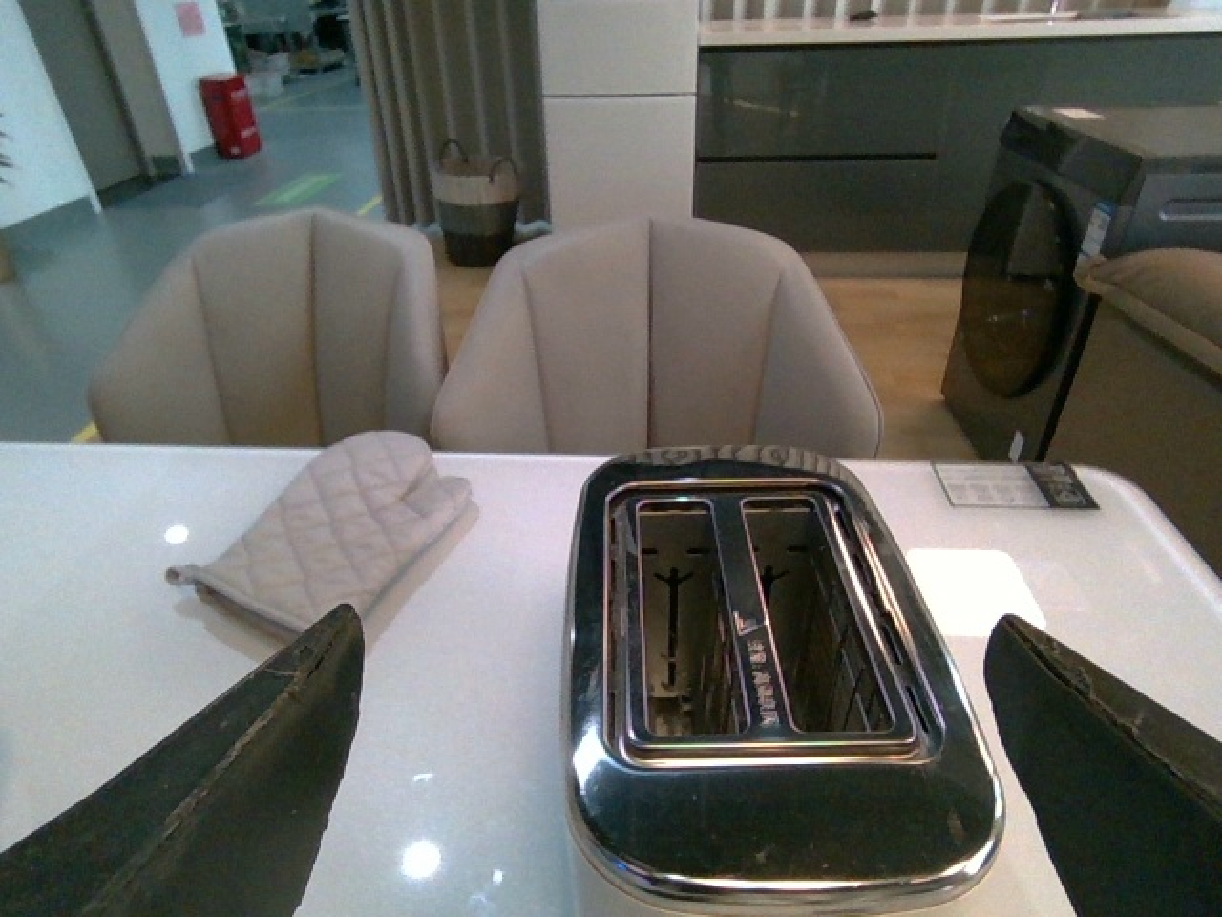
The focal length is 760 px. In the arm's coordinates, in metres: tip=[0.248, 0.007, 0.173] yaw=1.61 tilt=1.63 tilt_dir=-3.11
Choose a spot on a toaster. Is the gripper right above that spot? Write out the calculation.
Toaster: at (764, 669)
Going straight down, the gripper lands: below the picture
Offset right in the picture ≈ 0.050 m
Offset up in the picture ≈ 0.159 m
Picture right, in the arm's axes = (cos(yaw), sin(yaw)) = (cos(1.61), sin(1.61)) = (-0.039, 0.999)
Picture up, in the arm's axes = (-sin(yaw), cos(yaw)) = (-0.999, -0.039)
Move = offset right × picture right + offset up × picture up = 0.050 × (-0.039, 0.999) + 0.159 × (-0.999, -0.039) = (-0.161, 0.044) m
Goal = tip + move = (0.248, 0.007) + (-0.161, 0.044) = (0.087, 0.051) m
Distance to move = √((-0.161)² + 0.044²) = 0.167 m
Lined up (within 0.02 m)? 0.167 ≥ 0.02, so no
